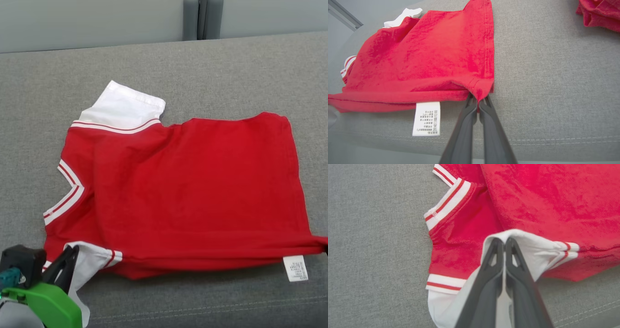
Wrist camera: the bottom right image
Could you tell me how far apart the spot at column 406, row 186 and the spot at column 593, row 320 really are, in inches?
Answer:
around 11.9 in
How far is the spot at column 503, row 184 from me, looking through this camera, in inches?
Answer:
around 8.3 in
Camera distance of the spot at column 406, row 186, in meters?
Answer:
around 0.263 m
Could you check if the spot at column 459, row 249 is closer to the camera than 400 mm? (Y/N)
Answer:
Y
